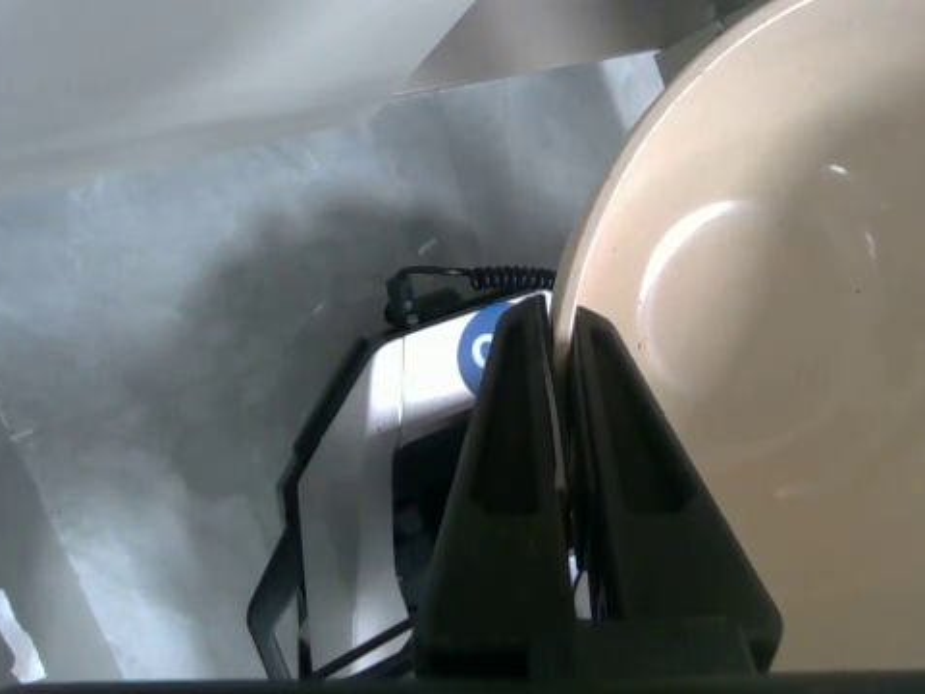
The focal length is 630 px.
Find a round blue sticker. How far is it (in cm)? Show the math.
Position in the image: (469, 353)
Endpoints: (462, 379), (491, 306)
Size in the image = sqrt((491 - 462)^2 + (379 - 306)^2) = 79 px
Physical size: about 7.6 cm
Distance = focal length * physical size / size in the image = 630 * 7.6 / 79 = 60.6 cm
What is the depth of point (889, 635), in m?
0.148
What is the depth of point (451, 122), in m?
0.799
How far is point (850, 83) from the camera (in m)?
0.137
